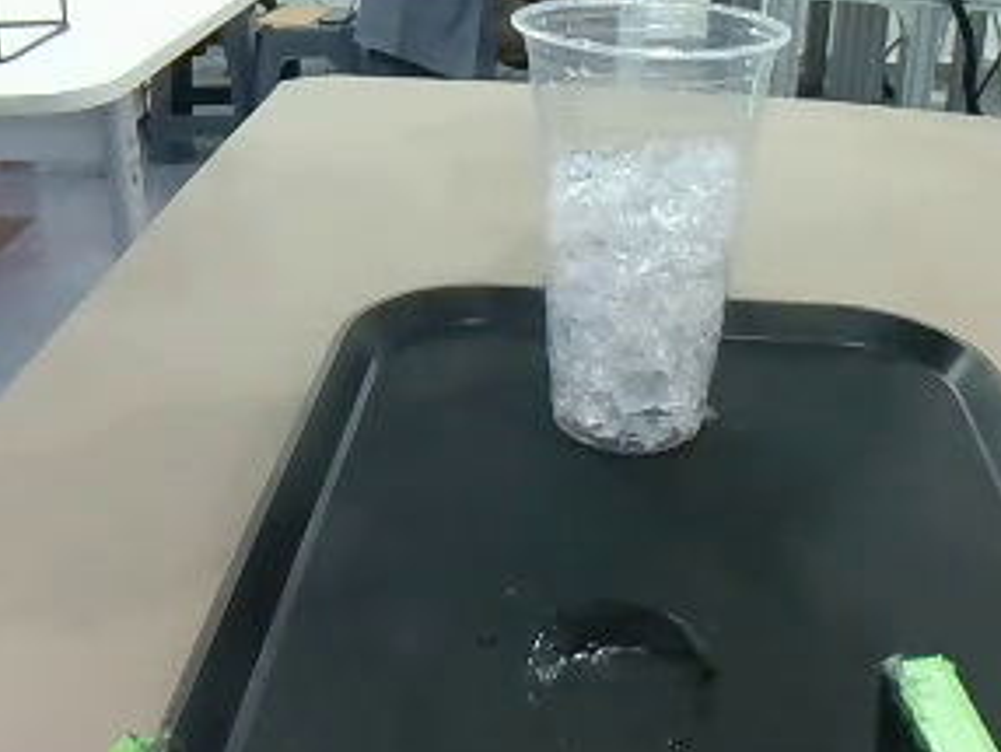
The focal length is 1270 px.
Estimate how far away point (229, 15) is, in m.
1.095
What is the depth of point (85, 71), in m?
0.891
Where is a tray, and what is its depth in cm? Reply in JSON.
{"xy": [852, 533], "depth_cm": 40.5}
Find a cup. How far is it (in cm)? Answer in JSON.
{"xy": [642, 229], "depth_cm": 40.2}
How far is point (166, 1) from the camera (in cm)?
109.7
